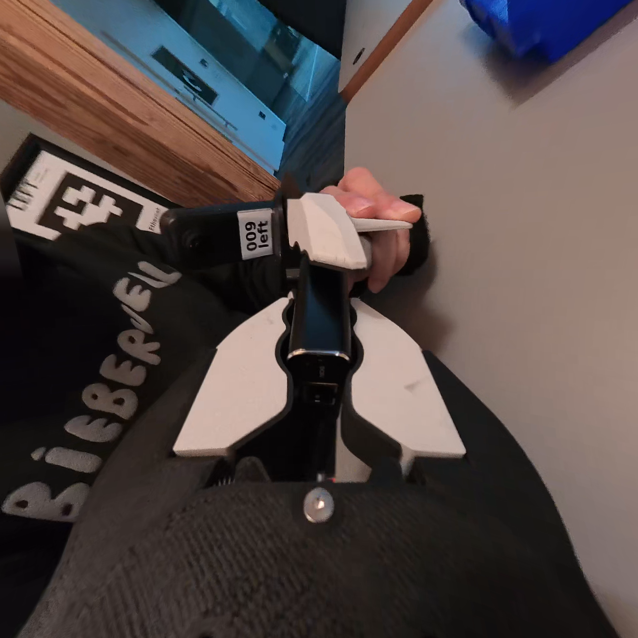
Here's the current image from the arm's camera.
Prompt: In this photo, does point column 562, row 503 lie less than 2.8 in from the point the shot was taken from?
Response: no

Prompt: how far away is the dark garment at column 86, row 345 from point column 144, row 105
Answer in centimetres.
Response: 65.9 cm

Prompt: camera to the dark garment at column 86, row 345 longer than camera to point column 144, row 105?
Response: no

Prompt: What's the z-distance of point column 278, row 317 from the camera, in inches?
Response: 4.4 in

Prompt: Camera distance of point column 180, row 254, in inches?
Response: 7.6 in

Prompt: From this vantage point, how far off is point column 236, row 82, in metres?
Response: 4.364 m

